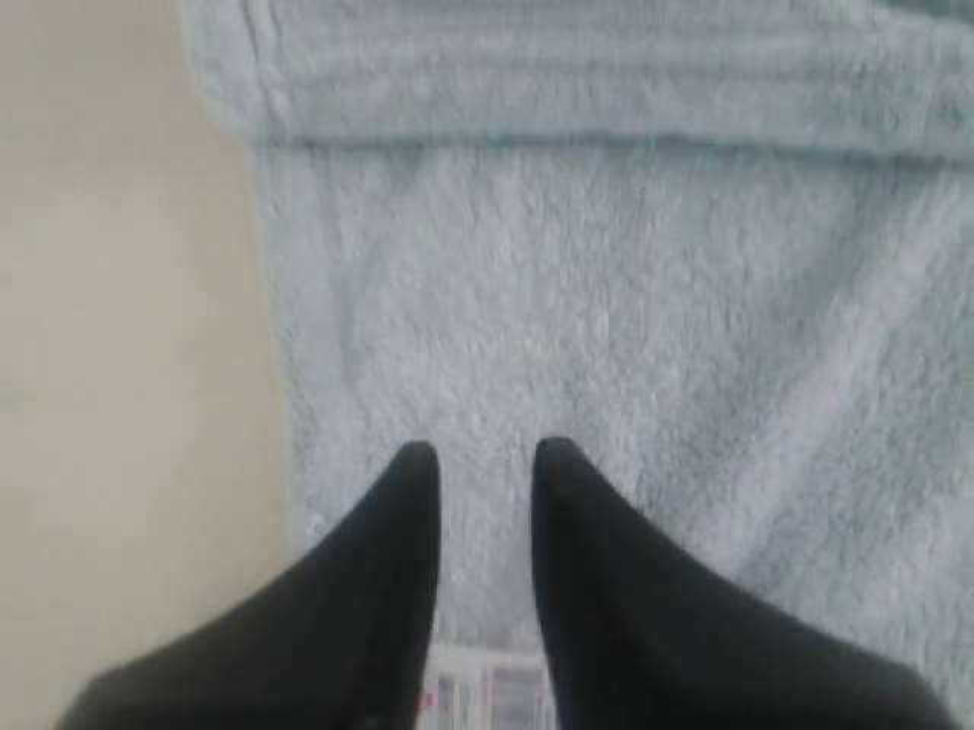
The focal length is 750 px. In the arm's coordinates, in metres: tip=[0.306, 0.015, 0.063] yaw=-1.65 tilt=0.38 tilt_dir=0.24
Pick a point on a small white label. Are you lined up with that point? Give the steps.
Small white label: at (475, 688)
Where the gripper would land: (528, 450)
Error right in the picture ~ -0.014 m
Error up in the picture ~ -0.062 m
Picture right, in the arm's axes = (cos(yaw), sin(yaw)) = (cos(-1.65), sin(-1.65)) = (-0.079, -0.997)
Picture up, in the arm's axes = (-sin(yaw), cos(yaw)) = (0.997, -0.079)
Move = error right * picture right + error up * picture up = -0.014 * (-0.079, -0.997) + (-0.062) * (0.997, -0.079) = (-0.061, 0.019) m
Target = tip + move = (0.306, 0.015) + (-0.061, 0.019) = (0.245, 0.034) m
Distance to move = sqrt((-0.061)**2 + 0.019**2) = 0.064 m
Lined up (within 0.02 m)? 0.064 >= 0.02, so no
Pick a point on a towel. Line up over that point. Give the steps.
Towel: at (658, 231)
Where the gripper would land: (528, 450)
Error right in the picture ~ 0.034 m
Error up in the picture ~ 0.058 m
Picture right, in the arm's axes = (cos(yaw), sin(yaw)) = (cos(-1.65), sin(-1.65)) = (-0.079, -0.997)
Picture up, in the arm's axes = (-sin(yaw), cos(yaw)) = (0.997, -0.079)
Move = error right * picture right + error up * picture up = 0.034 * (-0.079, -0.997) + 0.058 * (0.997, -0.079) = (0.055, -0.038) m
Target = tip + move = (0.306, 0.015) + (0.055, -0.038) = (0.361, -0.023) m
Distance to move = sqrt(0.055**2 + (-0.038)**2) = 0.067 m
Lined up before the move (within 0.02 m)? 0.067 >= 0.02, so no
